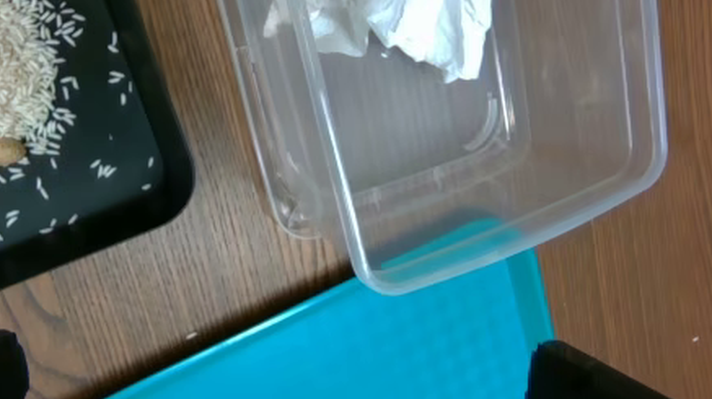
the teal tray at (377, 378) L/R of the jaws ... right
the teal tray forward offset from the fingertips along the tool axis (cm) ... 19
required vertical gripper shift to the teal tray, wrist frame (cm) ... down 21
